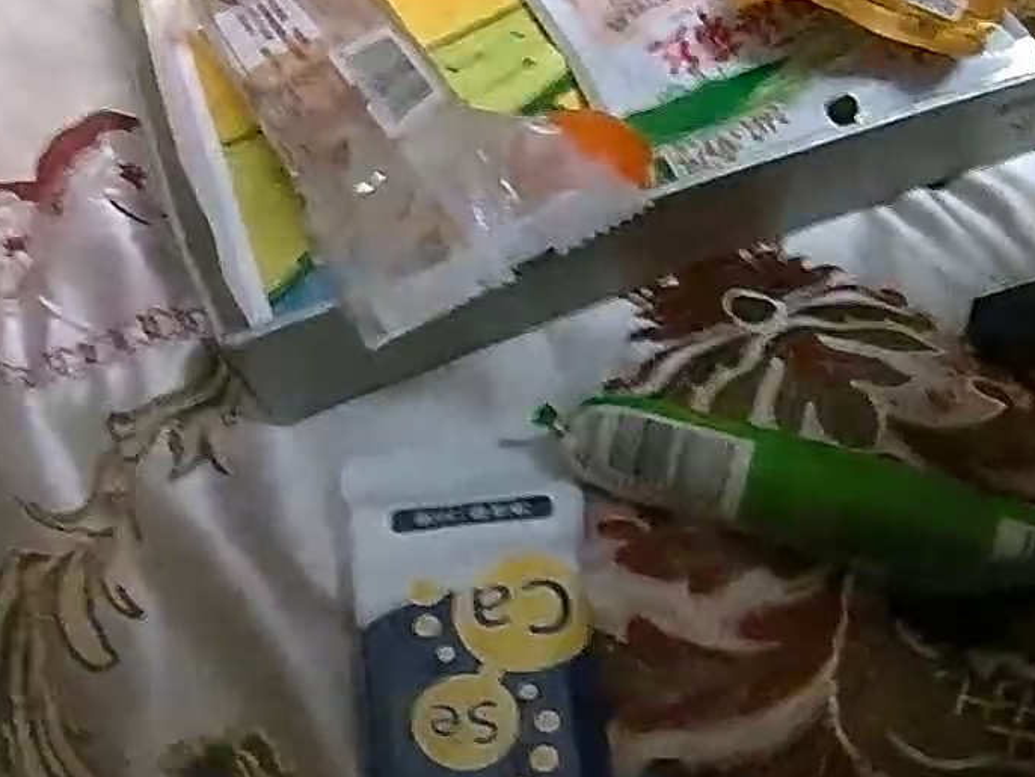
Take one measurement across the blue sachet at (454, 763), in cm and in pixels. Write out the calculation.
Physical span ≈ 3.6 cm
Edges: (363, 770), (602, 753)
Span in pixels = √((602 − 363)² + (770 − 753)²) = 240 px
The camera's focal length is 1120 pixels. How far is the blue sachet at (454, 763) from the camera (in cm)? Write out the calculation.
Depth = focal length × physical span / span in pixels = 1120 × 3.6 / 240 = 16.8 cm
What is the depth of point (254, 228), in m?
0.259
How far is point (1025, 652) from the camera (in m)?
0.163
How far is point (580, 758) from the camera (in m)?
0.164
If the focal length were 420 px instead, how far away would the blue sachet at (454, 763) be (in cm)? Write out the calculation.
Depth = focal length × physical span / span in pixels = 420 × 3.6 / 240 = 6.3 cm
